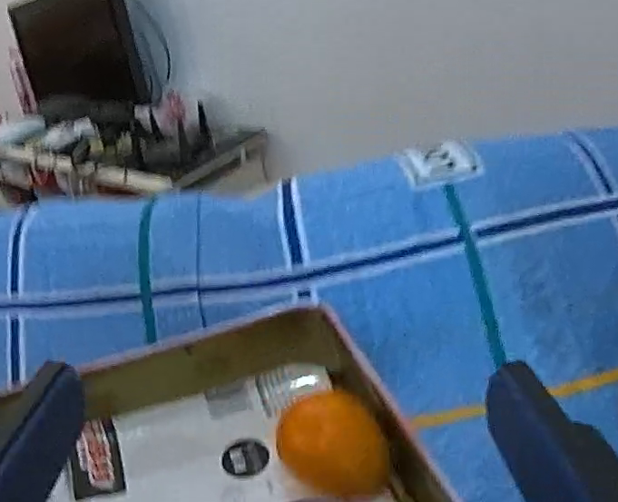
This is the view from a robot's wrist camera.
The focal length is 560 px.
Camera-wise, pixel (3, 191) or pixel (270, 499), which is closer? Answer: That's pixel (270, 499).
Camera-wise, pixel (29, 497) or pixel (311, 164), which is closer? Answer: That's pixel (29, 497).
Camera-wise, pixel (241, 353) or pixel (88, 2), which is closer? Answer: That's pixel (241, 353).
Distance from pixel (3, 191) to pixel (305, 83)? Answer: approx 5.4 feet
